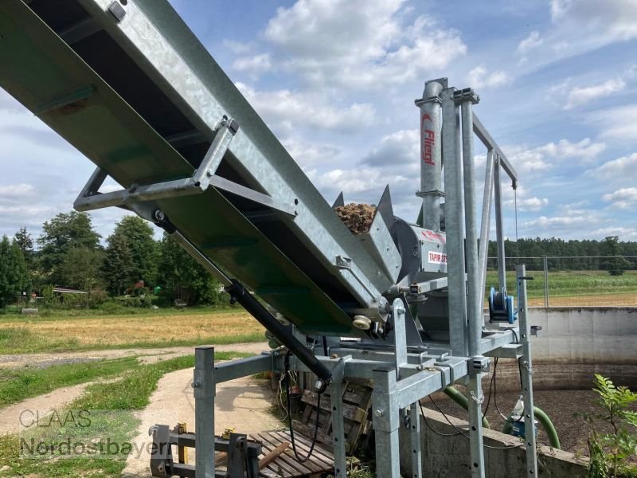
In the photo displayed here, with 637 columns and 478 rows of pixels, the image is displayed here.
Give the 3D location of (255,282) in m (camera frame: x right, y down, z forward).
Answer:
(-0.41, 0.28, 3.22)

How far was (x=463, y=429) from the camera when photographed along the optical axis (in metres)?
5.59

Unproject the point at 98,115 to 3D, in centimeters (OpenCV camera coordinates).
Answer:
(-95, -53, 215)

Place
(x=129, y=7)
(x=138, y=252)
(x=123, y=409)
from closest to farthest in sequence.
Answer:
(x=129, y=7) → (x=123, y=409) → (x=138, y=252)

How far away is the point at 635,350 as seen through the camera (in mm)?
13250

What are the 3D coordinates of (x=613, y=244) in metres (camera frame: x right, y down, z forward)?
(16.13, 0.28, 27.22)

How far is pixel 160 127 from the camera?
93.0 inches

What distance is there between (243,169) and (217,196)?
0.64 ft

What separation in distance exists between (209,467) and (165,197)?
166 cm

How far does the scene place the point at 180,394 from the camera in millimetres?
9844

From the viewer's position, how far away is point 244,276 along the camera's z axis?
320 cm

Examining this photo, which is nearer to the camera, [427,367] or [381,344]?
[427,367]

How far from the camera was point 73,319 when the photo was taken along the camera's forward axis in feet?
121

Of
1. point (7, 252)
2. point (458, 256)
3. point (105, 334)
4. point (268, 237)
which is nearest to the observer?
point (268, 237)

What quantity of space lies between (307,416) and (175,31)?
6.51 metres

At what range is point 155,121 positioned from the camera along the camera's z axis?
7.68ft

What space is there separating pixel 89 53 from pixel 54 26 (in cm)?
15

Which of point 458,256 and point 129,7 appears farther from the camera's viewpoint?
point 458,256

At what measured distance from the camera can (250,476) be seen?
362 cm

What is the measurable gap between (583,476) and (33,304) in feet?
170

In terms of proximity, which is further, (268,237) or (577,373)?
(577,373)

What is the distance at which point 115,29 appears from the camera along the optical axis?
187 cm

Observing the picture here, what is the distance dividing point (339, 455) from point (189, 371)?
9.59 meters
